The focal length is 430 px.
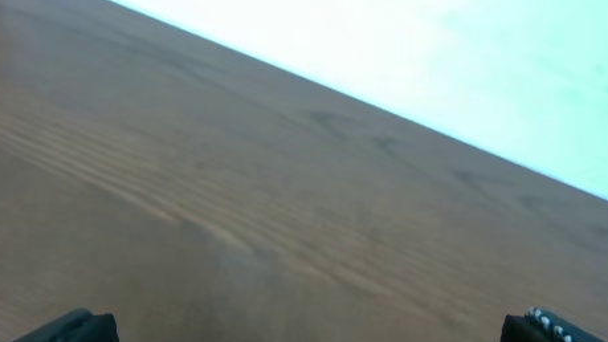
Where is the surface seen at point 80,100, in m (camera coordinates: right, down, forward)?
(-0.214, -0.067, 0.416)

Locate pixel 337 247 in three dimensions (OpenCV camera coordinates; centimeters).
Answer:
(2.9, 6.6, 36.8)

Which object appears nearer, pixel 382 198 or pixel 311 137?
pixel 382 198

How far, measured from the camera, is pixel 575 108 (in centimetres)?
57.3

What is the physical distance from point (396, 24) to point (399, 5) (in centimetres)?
2.3

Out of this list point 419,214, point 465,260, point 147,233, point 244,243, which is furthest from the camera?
point 419,214

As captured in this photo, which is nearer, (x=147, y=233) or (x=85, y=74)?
(x=147, y=233)

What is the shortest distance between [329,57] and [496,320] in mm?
400

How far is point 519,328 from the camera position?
86mm

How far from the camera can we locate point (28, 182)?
318mm

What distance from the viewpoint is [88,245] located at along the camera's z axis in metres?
0.293

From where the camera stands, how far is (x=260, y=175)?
0.413 meters

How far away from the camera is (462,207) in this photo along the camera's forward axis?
0.485 m

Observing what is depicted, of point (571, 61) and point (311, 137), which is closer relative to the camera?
point (311, 137)

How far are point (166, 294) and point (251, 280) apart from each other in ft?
0.199

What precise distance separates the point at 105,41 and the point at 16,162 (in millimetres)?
242

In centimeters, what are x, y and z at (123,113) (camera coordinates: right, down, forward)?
(-17.4, -5.5, 42.2)

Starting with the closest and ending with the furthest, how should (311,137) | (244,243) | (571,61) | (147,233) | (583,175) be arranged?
(147,233), (244,243), (311,137), (571,61), (583,175)

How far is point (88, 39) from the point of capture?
0.513 metres

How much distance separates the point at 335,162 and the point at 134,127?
0.207m

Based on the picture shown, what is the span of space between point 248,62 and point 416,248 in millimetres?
351

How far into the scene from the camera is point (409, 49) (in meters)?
0.578

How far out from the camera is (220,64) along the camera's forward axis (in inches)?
22.49
